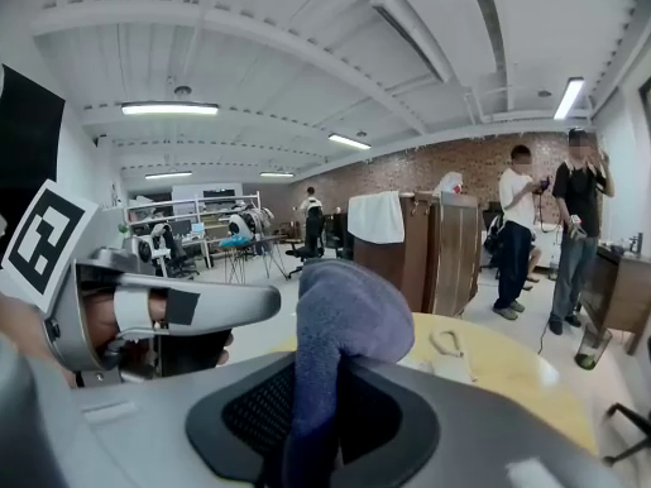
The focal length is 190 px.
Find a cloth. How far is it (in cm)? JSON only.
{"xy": [374, 216], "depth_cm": 88.4}
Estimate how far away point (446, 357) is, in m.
0.242
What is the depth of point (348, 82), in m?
1.916
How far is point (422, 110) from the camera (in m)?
2.673
